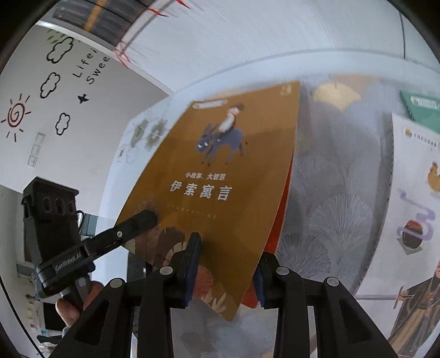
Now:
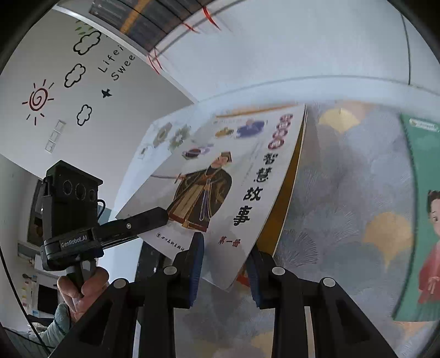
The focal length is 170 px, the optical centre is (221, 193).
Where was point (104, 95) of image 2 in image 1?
[81, 101]
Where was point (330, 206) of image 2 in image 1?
[341, 200]
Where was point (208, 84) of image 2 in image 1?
[182, 73]
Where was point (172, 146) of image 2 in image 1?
[149, 143]
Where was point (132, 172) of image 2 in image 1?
[112, 177]
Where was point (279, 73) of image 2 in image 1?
[260, 52]
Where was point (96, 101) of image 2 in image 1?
[73, 108]
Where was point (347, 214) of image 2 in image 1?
[362, 207]
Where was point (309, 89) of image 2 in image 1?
[297, 65]
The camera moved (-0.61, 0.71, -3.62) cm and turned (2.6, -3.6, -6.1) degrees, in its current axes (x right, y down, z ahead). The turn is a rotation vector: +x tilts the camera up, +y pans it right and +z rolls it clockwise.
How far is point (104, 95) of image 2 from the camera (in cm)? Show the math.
Match in image 1: (81, 101)
Lens distortion: too large to triangulate
Depth by eye: about 98.3 cm
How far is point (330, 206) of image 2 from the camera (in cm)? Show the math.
Match in image 1: (341, 200)
Lens distortion: too large to triangulate
Depth by eye: about 13.5 cm
